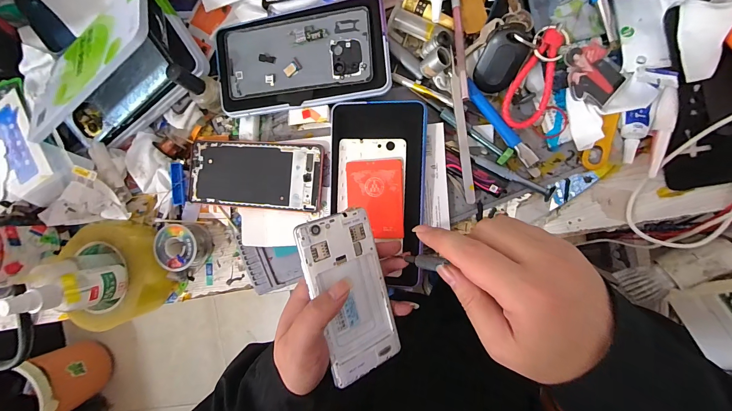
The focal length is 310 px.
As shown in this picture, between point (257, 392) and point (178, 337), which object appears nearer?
point (257, 392)

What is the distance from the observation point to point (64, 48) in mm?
359

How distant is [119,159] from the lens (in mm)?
369

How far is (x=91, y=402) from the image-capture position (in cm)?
118.9

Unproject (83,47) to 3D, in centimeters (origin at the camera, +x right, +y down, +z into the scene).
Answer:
(-29.8, -16.7, 32.9)

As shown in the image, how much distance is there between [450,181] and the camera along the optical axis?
0.33 meters

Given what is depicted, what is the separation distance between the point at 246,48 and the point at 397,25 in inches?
6.47

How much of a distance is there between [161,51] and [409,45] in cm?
26.4

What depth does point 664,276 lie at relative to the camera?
33.3 centimetres

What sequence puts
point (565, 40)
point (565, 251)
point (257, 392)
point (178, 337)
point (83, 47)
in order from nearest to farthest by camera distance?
1. point (565, 251)
2. point (257, 392)
3. point (565, 40)
4. point (83, 47)
5. point (178, 337)

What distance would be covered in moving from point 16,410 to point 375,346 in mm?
1574

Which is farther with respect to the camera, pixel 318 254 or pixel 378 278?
pixel 378 278

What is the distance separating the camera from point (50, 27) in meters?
0.36

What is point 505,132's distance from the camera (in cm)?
31.0

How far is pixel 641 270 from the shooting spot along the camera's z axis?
13.64 inches

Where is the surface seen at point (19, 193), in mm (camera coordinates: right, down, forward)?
(-404, -14, 364)

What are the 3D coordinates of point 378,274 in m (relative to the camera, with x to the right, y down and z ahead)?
(0.012, 0.064, 0.288)

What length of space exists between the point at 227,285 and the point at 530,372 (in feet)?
1.08

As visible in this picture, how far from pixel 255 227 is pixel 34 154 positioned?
263 mm

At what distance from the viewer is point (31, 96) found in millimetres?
363

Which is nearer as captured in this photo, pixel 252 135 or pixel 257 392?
pixel 257 392

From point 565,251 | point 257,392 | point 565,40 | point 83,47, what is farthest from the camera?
point 83,47

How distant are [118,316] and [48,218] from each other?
5.74 inches
